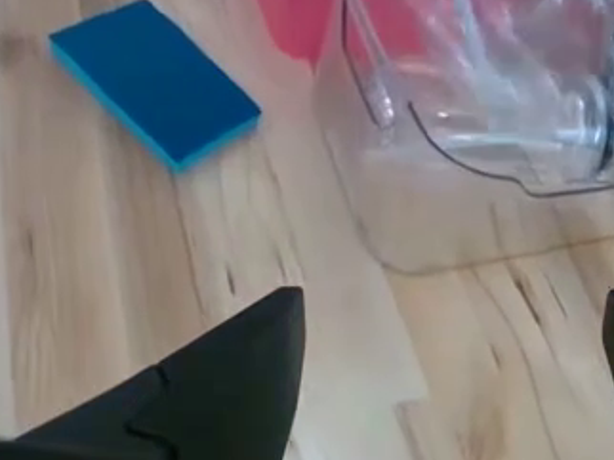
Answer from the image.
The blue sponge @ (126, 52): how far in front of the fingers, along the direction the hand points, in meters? Estimated 0.258 meters.
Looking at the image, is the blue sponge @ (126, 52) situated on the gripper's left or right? From what I can see, left.
